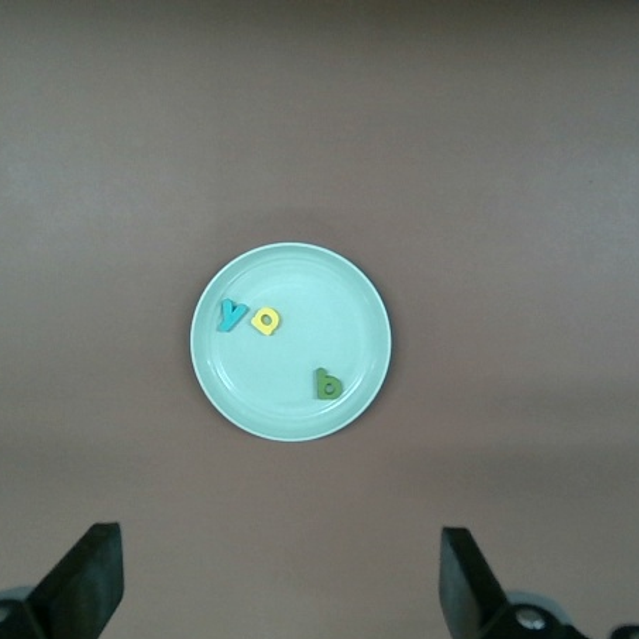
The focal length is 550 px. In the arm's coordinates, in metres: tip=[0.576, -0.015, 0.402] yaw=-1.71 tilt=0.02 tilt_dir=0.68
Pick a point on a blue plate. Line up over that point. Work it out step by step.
Blue plate: at (292, 373)
Spot straight below the gripper: (315, 360)
Gap right in the image ~ -0.023 m
Gap up in the image ~ -0.013 m
Image right, in the arm's axes = (cos(yaw), sin(yaw)) = (cos(-1.71), sin(-1.71)) = (-0.139, -0.990)
Image up, in the arm's axes = (-sin(yaw), cos(yaw)) = (0.990, -0.139)
Move = gap right * image right + gap up * image up = -0.023 * (-0.139, -0.990) + (-0.013) * (0.990, -0.139) = (-0.010, 0.025) m
Target = tip + move = (0.576, -0.015) + (-0.010, 0.025) = (0.566, 0.010) m
Distance to move = sqrt((-0.010)**2 + 0.025**2) = 0.027 m
Lined up already (within 0.02 m)? 0.027 >= 0.02, so no
